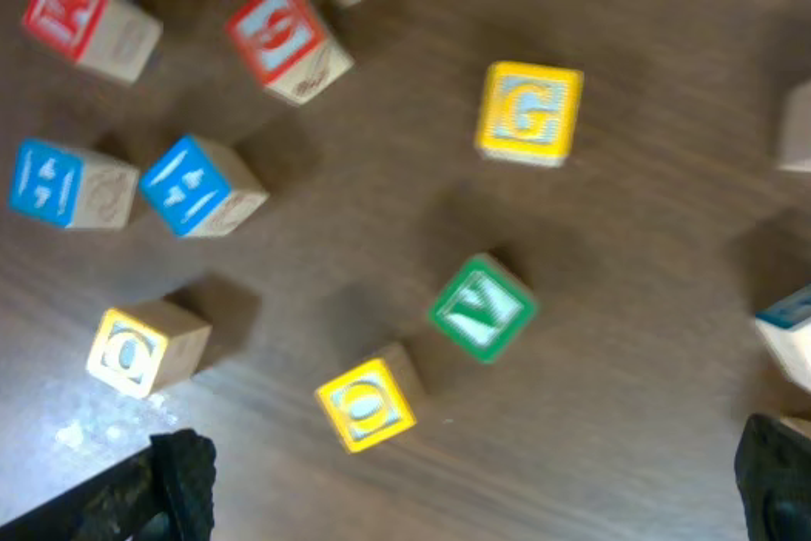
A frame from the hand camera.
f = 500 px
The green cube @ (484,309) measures 3.2 cm across.
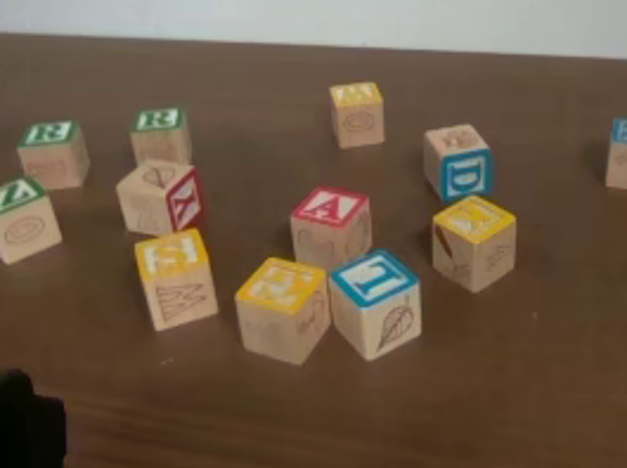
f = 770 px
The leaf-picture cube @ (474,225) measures 4.0 cm across.
